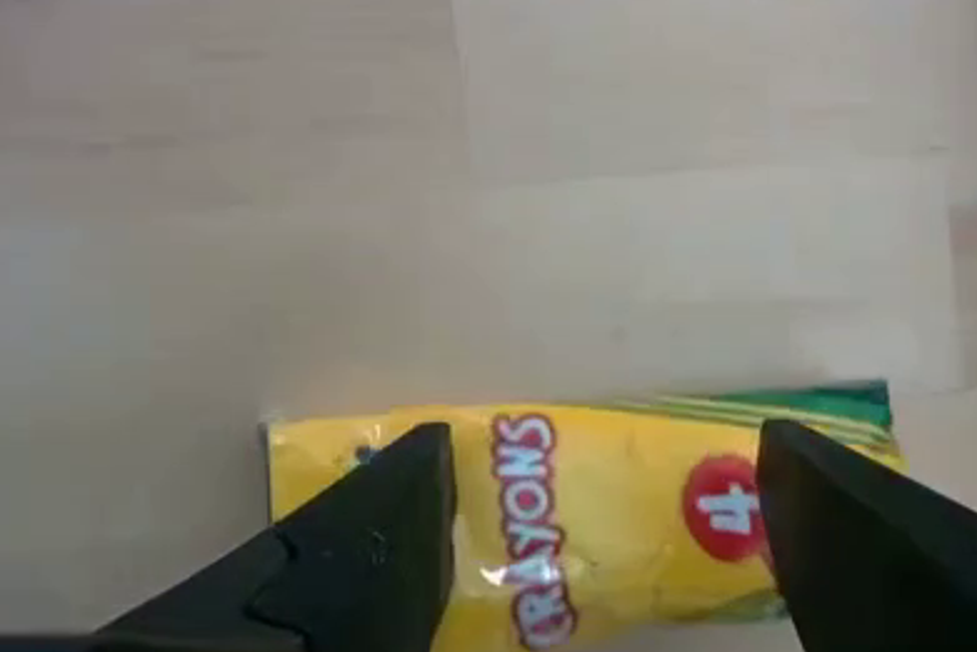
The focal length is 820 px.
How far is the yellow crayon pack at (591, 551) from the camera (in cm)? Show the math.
True span ≈ 3.2 cm
Opposite edges: (581, 405), (598, 634)
Span in the image = √((598 - 581)² + (634 - 405)²) = 230 px
Depth = focal length × true span / span in the image = 820 × 3.2 / 230 = 11.4 cm
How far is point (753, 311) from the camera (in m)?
0.142
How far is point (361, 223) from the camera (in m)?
0.123
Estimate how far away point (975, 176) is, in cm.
15.4
